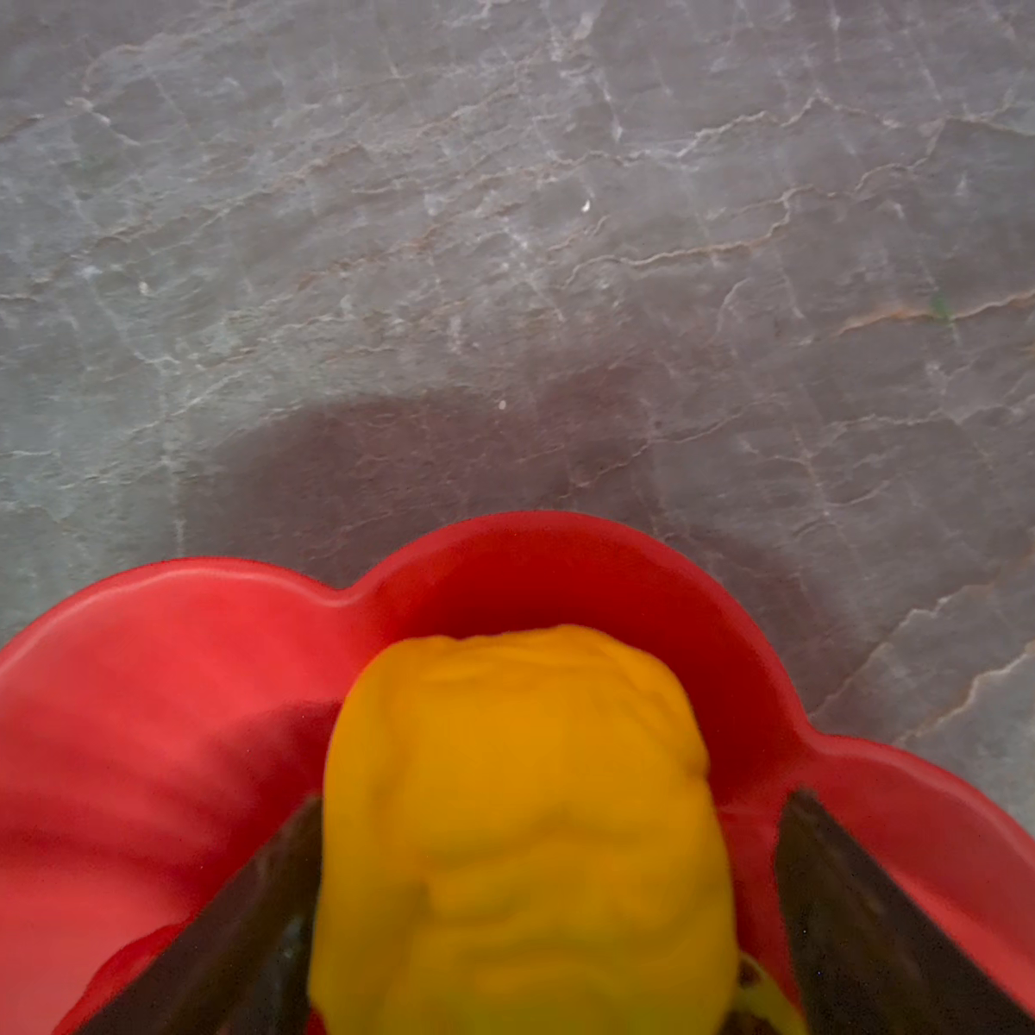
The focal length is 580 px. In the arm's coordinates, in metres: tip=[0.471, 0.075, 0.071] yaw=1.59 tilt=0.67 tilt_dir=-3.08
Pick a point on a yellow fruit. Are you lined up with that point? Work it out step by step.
Yellow fruit: pixel (526, 900)
Spot straight below the gripper: (541, 835)
Offset right in the image ≈ -0.001 m
Offset up in the image ≈ -0.003 m
Image right, in the arm's axes = (cos(yaw), sin(yaw)) = (cos(1.59), sin(1.59)) = (-0.019, 1.000)
Image up, in the arm's axes = (-sin(yaw), cos(yaw)) = (-1.000, -0.019)
Move = offset right × image right + offset up × image up = -0.001 × (-0.019, 1.000) + (-0.003) × (-1.000, -0.019) = (0.003, -0.001) m
Goal = tip + move = (0.471, 0.075) + (0.003, -0.001) = (0.474, 0.074) m
Length of the move = √(0.003² + (-0.001)²) = 0.003 m
Lined up (within 0.02 m)? 0.003 < 0.02, so yes
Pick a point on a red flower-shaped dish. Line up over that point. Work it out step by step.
Red flower-shaped dish: pixel (129, 749)
Spot straight below the gripper: (541, 835)
Offset right in the image ≈ -0.086 m
Offset up in the image ≈ 0.009 m
Image right, in the arm's axes = (cos(yaw), sin(yaw)) = (cos(1.59), sin(1.59)) = (-0.019, 1.000)
Image up, in the arm's axes = (-sin(yaw), cos(yaw)) = (-1.000, -0.019)
Move = offset right × image right + offset up × image up = -0.086 × (-0.019, 1.000) + 0.009 × (-1.000, -0.019) = (-0.007, -0.086) m
Goal = tip + move = (0.471, 0.075) + (-0.007, -0.086) = (0.464, -0.011) m
Length of the move = √((-0.007)² + (-0.086)²) = 0.086 m
Lined up before moving (within 0.02 m)? 0.086 ≥ 0.02, so no
